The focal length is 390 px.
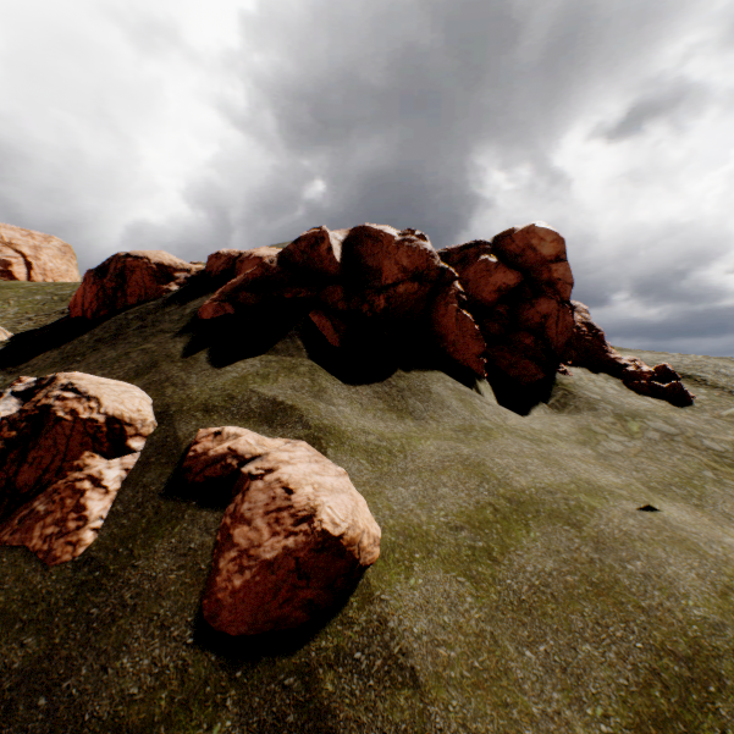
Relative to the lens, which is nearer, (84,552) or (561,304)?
(84,552)

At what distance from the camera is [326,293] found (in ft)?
47.6

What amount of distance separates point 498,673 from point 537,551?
255cm

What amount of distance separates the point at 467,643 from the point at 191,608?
4.08 m

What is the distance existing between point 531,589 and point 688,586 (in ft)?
10.4

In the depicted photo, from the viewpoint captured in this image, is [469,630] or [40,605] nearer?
[469,630]

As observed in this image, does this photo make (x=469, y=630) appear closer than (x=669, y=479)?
Yes

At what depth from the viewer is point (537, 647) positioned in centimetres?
581

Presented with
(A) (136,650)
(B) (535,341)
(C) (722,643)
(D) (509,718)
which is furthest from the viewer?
(B) (535,341)

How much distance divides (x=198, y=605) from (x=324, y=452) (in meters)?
3.76

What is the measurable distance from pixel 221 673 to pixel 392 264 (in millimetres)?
13090

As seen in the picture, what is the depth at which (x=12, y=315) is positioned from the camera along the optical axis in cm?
2465

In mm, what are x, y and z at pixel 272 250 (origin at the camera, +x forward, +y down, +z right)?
(19487, -5747, -4674)

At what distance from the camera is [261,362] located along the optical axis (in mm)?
12108

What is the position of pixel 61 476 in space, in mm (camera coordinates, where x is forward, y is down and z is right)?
(8384, 2376, -6603)

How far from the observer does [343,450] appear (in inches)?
354

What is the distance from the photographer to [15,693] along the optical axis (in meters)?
5.23

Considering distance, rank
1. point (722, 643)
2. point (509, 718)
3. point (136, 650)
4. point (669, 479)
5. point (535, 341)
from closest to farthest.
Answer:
point (509, 718) → point (136, 650) → point (722, 643) → point (669, 479) → point (535, 341)

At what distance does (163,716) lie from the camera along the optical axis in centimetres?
467

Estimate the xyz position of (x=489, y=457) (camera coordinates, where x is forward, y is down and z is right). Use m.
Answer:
(9.80, 2.28, 3.07)

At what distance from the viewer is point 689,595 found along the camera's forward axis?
696 centimetres

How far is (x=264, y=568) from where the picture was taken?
18.9 feet

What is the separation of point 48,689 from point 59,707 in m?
0.38
